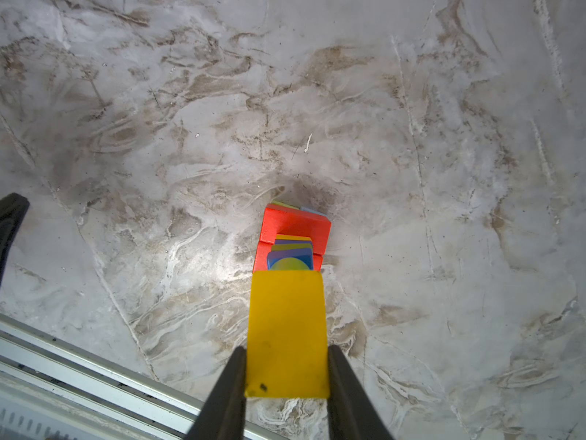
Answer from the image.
<question>Give your best guess for how wide the yellow block at (x=286, y=345) is. Tell me briefly.</question>
<answer>The yellow block at (x=286, y=345) measures 2.9 cm across.</answer>
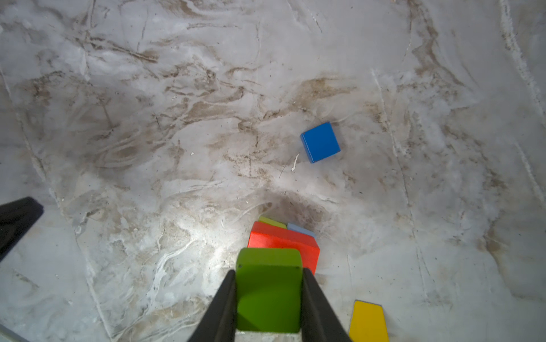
<question>Give your best guess for how wide the blue cube at (x=319, y=139) is. Tell me briefly.</question>
<answer>The blue cube at (x=319, y=139) measures 3.1 cm across.</answer>
